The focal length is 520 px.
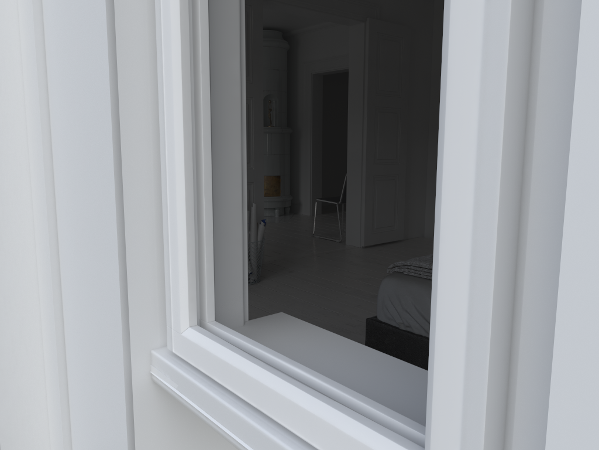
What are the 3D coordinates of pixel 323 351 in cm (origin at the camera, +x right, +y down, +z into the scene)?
(3, 18, 72)

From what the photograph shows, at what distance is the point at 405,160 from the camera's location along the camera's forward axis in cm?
581

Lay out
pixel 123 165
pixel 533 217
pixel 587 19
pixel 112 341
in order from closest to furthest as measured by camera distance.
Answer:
pixel 587 19 < pixel 533 217 < pixel 123 165 < pixel 112 341

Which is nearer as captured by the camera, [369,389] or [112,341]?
[369,389]

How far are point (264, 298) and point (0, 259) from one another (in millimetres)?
2279

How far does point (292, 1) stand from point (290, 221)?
135 inches

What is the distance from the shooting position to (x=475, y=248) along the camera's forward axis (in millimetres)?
329

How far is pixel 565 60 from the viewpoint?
0.30 metres

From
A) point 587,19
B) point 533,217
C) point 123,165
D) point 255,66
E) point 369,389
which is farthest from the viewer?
point 255,66

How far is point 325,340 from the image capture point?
75 cm

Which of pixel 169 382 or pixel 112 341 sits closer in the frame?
pixel 169 382

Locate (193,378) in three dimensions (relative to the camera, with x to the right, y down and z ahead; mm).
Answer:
(-129, 189, 631)

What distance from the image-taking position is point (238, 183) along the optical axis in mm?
777

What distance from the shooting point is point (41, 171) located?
1.53 meters

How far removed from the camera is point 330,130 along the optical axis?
922 cm

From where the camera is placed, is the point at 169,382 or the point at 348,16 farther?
the point at 348,16

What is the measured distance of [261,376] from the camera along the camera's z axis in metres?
0.54

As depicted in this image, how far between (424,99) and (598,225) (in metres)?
6.07

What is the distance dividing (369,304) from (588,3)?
11.3ft

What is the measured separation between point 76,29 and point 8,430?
128 cm

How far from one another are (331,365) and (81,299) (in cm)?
101

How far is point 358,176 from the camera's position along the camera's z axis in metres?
5.51

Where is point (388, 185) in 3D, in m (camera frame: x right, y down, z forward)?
(0.98, -0.41, 5.67)
